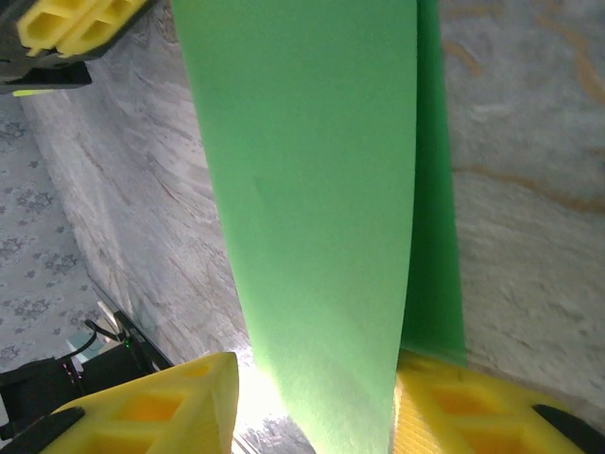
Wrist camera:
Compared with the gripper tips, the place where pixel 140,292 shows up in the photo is higher.
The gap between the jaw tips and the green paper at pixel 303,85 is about 7.2 cm.
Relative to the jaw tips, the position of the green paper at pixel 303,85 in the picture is higher.
